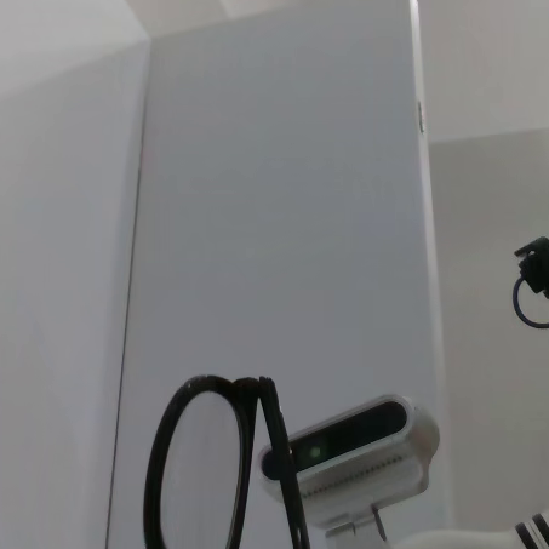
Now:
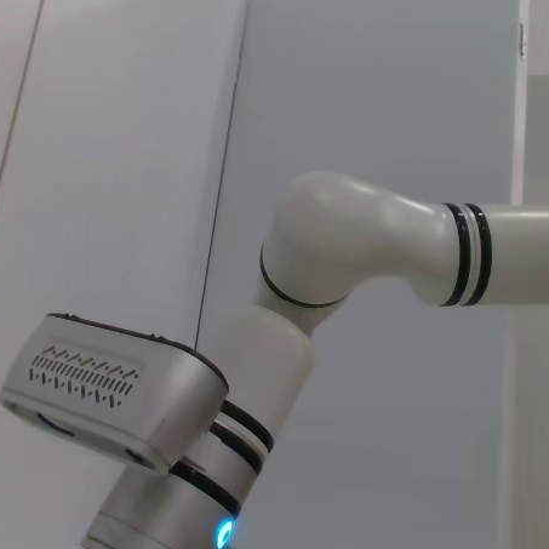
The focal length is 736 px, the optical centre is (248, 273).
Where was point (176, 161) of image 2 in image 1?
[82, 255]
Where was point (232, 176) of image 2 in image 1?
[142, 265]
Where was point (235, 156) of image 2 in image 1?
[144, 244]
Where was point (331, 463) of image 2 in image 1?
out of view
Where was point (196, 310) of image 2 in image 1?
[113, 413]
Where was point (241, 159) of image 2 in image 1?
[151, 247]
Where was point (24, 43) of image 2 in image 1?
out of view
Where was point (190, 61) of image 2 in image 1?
[91, 150]
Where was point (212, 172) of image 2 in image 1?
[121, 263]
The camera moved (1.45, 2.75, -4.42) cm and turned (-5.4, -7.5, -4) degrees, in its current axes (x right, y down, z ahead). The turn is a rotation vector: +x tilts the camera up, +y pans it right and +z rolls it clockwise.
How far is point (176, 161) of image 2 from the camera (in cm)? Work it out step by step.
In image 1: (82, 255)
Lens distortion: small
With the camera's turn undone = (82, 255) rotated by (5.4, 7.5, 4) degrees = (184, 178)
Parallax in y = 178 - 161 = 17 px
Pixels from centre = 178 - 273 = -95 px
Depth = (focal length · move down - pixels from centre · move ahead) / parallax = (736 · 2.75 - (-95) · (-4.42)) / 17 = (2024 - 419.9) / 17 = 1604.1 / 17 = 94.4 cm
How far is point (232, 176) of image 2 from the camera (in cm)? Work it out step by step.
In image 1: (142, 265)
Lens distortion: small
With the camera's turn undone = (142, 265) rotated by (5.4, 7.5, 4) degrees = (242, 192)
Parallax in y = 192 - 176 = 16 px
Pixels from centre = 192 - 273 = -81 px
Depth = (focal length · move down - pixels from centre · move ahead) / parallax = (736 · 2.75 - (-81) · (-4.42)) / 16 = (2024 - 358.02) / 16 = 1665.98 / 16 = 104.1 cm
